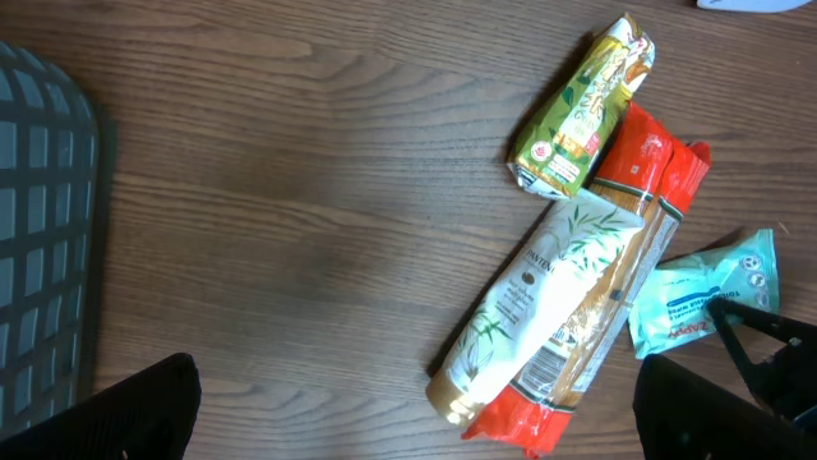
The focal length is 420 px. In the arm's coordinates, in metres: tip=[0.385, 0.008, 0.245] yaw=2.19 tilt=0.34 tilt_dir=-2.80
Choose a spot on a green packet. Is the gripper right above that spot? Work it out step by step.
Green packet: at (568, 129)
Where the gripper would land: (379, 232)
Error right in the picture ≈ 0.135 m
Error up in the picture ≈ 0.082 m
Picture right, in the arm's axes = (cos(yaw), sin(yaw)) = (cos(2.19), sin(2.19)) = (-0.580, 0.814)
Picture up, in the arm's axes = (-sin(yaw), cos(yaw)) = (-0.814, -0.580)
Move = error right * picture right + error up * picture up = 0.135 * (-0.580, 0.814) + 0.082 * (-0.814, -0.580) = (-0.145, 0.062) m
Goal = tip + move = (0.385, 0.008) + (-0.145, 0.062) = (0.240, 0.070) m
Length of the move = sqrt((-0.145)^2 + 0.062^2) = 0.158 m
Lined up (within 0.02 m)? 0.158 >= 0.02, so no
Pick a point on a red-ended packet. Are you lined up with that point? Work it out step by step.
Red-ended packet: at (654, 170)
Where the gripper would land: (379, 232)
Error right in the picture ≈ 0.203 m
Error up in the picture ≈ 0.053 m
Picture right, in the arm's axes = (cos(yaw), sin(yaw)) = (cos(2.19), sin(2.19)) = (-0.580, 0.814)
Picture up, in the arm's axes = (-sin(yaw), cos(yaw)) = (-0.814, -0.580)
Move = error right * picture right + error up * picture up = 0.203 * (-0.580, 0.814) + 0.053 * (-0.814, -0.580) = (-0.161, 0.135) m
Goal = tip + move = (0.385, 0.008) + (-0.161, 0.135) = (0.224, 0.143) m
Length of the move = sqrt((-0.161)^2 + 0.135^2) = 0.210 m
Lined up (within 0.02 m)? 0.210 >= 0.02, so no
